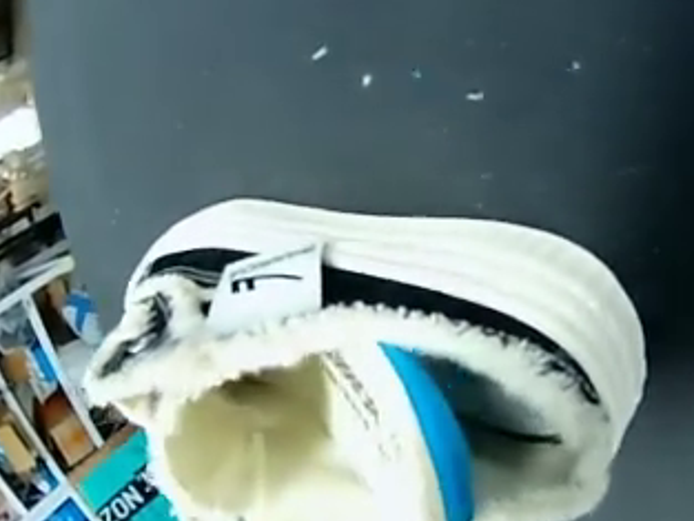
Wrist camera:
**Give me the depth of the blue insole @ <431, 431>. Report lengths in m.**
0.094

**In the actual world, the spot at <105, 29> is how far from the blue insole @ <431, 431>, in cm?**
32.1

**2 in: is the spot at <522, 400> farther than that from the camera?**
yes

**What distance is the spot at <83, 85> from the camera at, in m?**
0.315

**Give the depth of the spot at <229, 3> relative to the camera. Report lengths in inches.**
6.8

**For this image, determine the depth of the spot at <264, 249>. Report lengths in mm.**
163

